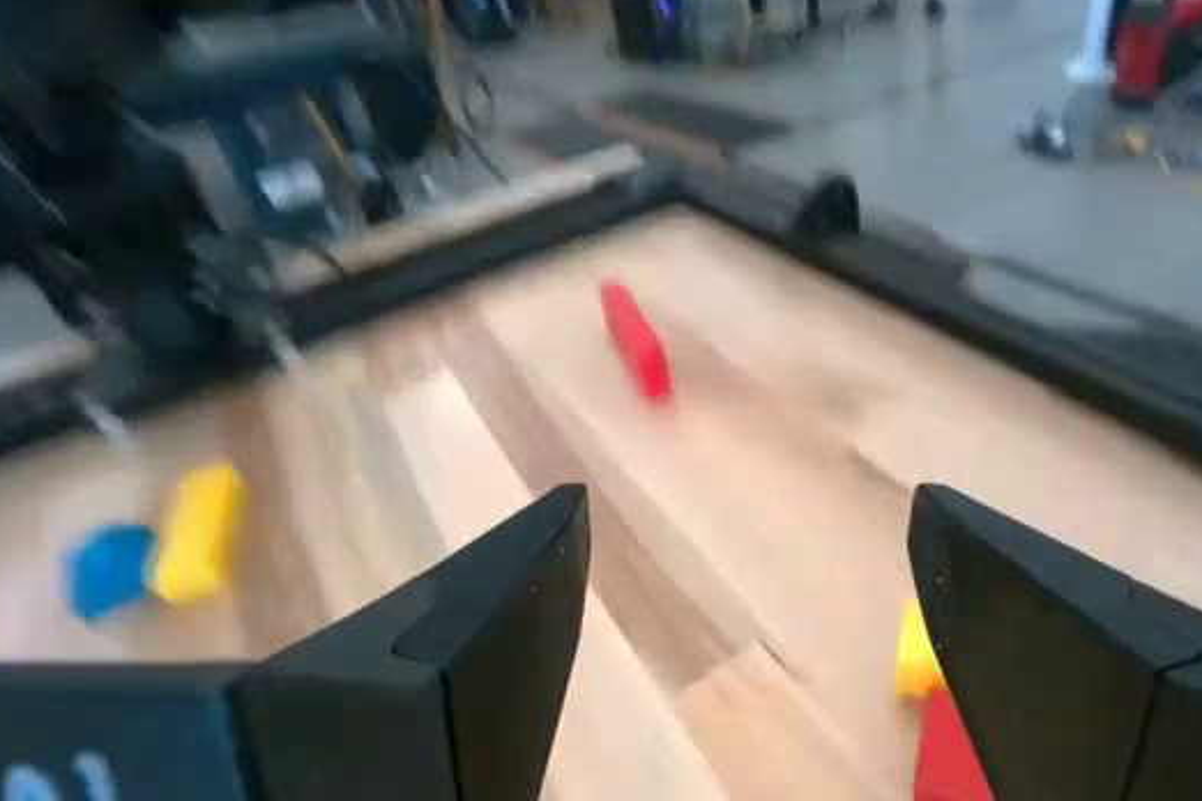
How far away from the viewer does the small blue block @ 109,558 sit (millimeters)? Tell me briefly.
The range from the camera to the small blue block @ 109,558 is 334 millimeters.
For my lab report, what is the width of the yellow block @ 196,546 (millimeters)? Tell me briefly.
The breadth of the yellow block @ 196,546 is about 31 millimeters.
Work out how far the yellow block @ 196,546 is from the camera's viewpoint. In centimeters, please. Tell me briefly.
From where the picture was taken, the yellow block @ 196,546 is about 33.6 centimeters away.
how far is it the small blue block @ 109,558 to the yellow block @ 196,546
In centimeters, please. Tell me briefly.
The distance of the small blue block @ 109,558 from the yellow block @ 196,546 is about 3.9 centimeters.
